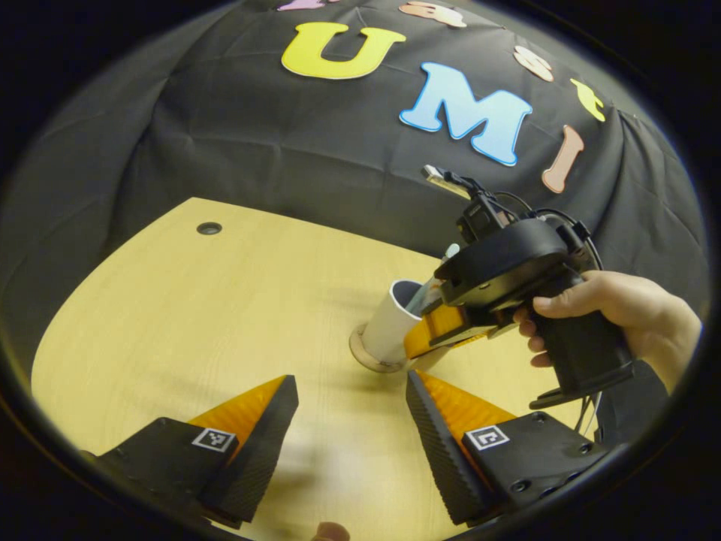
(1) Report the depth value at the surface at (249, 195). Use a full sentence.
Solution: The camera's distance to the surface at (249, 195) comes out to 0.690 meters.
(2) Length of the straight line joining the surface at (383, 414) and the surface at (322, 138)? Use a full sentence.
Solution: The surface at (383, 414) and the surface at (322, 138) are 0.757 meters apart.
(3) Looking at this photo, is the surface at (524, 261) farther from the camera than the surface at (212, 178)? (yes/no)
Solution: no
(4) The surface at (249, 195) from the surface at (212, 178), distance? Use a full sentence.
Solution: The Euclidean distance from the surface at (249, 195) to the surface at (212, 178) measures 0.161 meters.
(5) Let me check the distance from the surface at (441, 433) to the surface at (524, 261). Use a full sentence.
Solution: From the surface at (441, 433) to the surface at (524, 261) it is 0.114 meters.
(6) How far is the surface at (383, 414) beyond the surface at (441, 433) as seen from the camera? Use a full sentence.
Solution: The surface at (383, 414) is more remote from the camera than the surface at (441, 433) by 0.186 meters.
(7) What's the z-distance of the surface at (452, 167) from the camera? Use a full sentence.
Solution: As far as I can tell, the surface at (452, 167) is 0.667 meters from the camera.
